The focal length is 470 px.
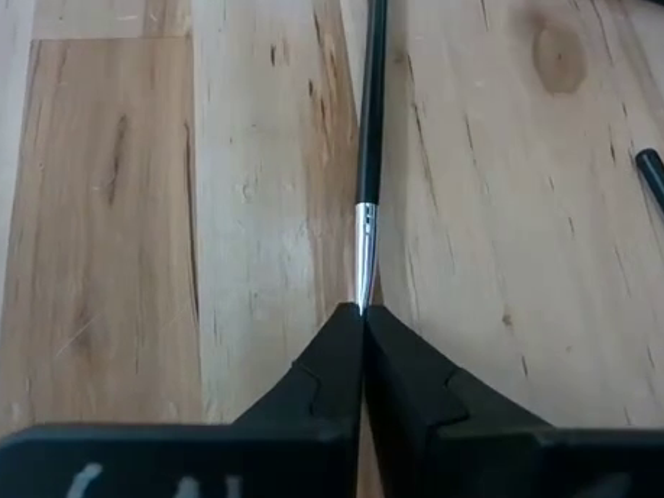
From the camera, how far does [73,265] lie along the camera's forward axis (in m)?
0.11

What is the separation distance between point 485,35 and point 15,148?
0.14 meters

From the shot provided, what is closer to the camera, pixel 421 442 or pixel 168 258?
pixel 421 442

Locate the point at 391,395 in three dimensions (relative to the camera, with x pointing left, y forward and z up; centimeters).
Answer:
(-1.0, 7.8, -2.5)

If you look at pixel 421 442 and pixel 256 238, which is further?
pixel 256 238

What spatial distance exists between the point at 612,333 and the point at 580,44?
3.52 inches

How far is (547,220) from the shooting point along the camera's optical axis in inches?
4.96

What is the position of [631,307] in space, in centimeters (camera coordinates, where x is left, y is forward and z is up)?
(-7.7, 12.1, -1.5)

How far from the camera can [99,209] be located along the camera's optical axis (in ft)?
0.37

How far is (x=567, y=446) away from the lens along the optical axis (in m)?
0.04

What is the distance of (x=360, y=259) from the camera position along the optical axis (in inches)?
4.58

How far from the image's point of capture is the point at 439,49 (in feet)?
0.46

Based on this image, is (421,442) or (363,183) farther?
(363,183)

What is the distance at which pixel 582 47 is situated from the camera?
14.5cm

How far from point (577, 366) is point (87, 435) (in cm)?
11.4

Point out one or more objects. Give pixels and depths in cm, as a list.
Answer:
- silver ferrule (363, 281): 11.4 cm
- thin black brush (369, 131): 12.6 cm

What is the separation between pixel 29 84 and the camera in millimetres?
122

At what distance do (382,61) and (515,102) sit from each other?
40 millimetres
